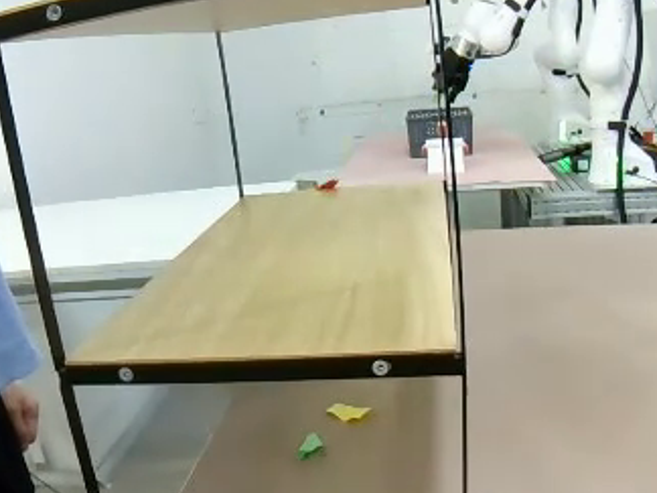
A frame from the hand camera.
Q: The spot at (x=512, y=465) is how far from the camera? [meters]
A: Approx. 0.51 meters
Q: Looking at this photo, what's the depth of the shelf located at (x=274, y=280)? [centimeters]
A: Approx. 45 centimeters
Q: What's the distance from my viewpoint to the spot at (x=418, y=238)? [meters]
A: Approx. 0.51 meters
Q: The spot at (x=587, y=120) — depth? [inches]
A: Approx. 100 inches
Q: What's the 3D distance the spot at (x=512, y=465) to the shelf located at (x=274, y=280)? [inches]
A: Approx. 9 inches
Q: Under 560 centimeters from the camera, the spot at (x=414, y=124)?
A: Yes
